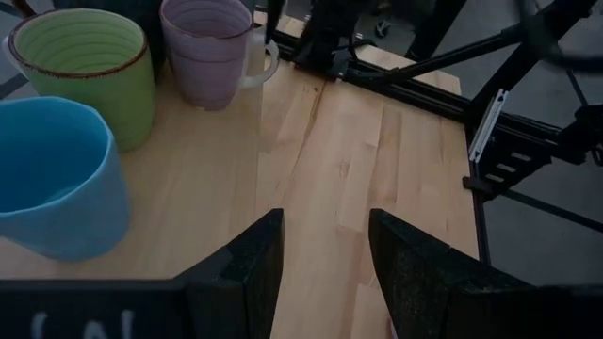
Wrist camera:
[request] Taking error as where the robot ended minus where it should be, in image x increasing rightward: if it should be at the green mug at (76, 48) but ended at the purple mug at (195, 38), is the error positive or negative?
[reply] Positive.
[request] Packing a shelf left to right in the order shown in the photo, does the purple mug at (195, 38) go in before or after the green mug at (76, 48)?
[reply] After.
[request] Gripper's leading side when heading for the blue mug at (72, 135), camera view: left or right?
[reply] Left.
